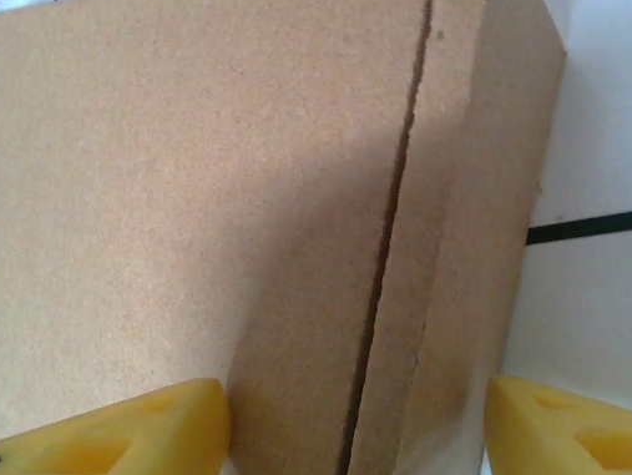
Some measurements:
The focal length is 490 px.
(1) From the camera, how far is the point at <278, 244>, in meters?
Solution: Roughly 0.086 meters.
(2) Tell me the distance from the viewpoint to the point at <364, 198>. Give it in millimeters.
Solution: Around 77 millimeters.
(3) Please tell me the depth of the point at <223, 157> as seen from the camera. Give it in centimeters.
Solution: About 9.4 centimeters from the camera.
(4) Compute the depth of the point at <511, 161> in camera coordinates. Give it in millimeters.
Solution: Depth: 88 millimeters.
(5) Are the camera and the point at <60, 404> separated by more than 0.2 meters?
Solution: nope
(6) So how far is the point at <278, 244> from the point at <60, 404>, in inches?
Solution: They're about 2.7 inches apart.
